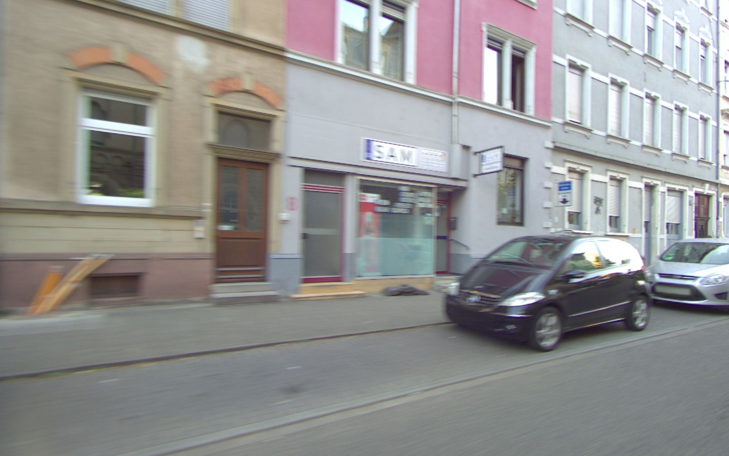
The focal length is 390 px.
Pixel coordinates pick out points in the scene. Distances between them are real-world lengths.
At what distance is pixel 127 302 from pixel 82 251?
107 cm

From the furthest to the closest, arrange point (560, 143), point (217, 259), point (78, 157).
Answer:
1. point (560, 143)
2. point (217, 259)
3. point (78, 157)

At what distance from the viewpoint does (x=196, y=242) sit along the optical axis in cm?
754

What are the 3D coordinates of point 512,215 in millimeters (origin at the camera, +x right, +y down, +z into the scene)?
(4742, -395, 12472)

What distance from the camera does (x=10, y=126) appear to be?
621 cm

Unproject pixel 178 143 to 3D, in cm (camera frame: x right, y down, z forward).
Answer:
(-346, -152, 739)

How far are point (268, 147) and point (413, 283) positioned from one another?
15.8 ft

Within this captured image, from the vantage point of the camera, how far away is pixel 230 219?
810 centimetres

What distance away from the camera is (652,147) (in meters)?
16.4

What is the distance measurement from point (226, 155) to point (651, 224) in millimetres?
17479

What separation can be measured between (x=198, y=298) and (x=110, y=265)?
59.9 inches

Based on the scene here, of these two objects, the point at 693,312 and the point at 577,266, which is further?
the point at 693,312

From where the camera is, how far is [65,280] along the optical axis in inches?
253

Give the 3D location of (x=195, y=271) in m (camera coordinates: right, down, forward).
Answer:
(-3.18, 0.80, 7.46)

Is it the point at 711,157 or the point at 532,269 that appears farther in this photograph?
the point at 711,157

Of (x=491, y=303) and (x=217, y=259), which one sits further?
(x=217, y=259)

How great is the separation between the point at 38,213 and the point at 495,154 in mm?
9585

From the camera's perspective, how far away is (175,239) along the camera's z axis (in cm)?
736

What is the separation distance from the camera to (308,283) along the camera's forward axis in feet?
28.0

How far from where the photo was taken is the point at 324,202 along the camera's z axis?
30.2 ft

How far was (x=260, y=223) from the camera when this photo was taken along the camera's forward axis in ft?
27.4

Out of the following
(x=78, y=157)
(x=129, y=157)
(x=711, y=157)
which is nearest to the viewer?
(x=78, y=157)

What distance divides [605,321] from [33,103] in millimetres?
10208
